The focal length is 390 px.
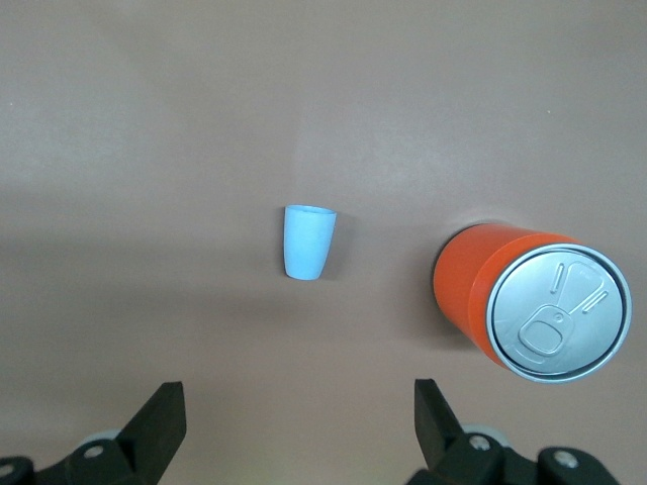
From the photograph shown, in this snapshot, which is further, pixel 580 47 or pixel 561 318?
pixel 580 47

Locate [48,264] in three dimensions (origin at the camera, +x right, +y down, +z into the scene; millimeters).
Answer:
(-465, 34, 648)

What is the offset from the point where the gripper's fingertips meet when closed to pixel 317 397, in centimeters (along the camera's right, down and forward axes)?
(-0.3, 20.6, 51.1)

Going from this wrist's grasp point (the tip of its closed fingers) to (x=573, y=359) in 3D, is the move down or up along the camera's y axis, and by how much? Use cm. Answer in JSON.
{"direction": "down", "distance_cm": 7.4}

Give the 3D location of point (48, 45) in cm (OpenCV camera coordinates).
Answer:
(-43.3, -30.9, 60.3)

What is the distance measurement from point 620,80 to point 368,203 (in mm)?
431

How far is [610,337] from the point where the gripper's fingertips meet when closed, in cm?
44.3

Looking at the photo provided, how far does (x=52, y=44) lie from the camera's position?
60.3 cm

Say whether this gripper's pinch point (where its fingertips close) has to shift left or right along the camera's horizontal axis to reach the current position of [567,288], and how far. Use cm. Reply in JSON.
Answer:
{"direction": "right", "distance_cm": 28.2}

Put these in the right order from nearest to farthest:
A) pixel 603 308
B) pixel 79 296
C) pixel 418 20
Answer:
1. pixel 603 308
2. pixel 418 20
3. pixel 79 296

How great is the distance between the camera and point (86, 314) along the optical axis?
65.9 cm

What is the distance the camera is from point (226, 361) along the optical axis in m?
0.668

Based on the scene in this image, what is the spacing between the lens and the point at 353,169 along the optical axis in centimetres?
62.4

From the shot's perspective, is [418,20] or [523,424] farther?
[523,424]

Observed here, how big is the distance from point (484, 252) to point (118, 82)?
601 mm

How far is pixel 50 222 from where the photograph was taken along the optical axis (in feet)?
2.098

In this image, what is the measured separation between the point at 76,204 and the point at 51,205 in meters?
0.042

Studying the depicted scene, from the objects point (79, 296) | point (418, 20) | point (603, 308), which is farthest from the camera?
point (79, 296)

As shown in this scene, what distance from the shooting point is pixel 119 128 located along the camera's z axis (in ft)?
2.031

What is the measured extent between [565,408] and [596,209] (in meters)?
0.345

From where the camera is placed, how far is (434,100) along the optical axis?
1.994ft

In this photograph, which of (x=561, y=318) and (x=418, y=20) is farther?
(x=418, y=20)

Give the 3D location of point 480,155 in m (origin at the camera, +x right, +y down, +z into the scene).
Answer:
(0.245, -0.141, 0.617)

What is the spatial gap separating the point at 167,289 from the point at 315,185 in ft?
0.993

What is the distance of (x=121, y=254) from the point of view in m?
0.645

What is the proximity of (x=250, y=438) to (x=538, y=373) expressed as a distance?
19.14 inches

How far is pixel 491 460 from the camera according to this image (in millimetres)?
97
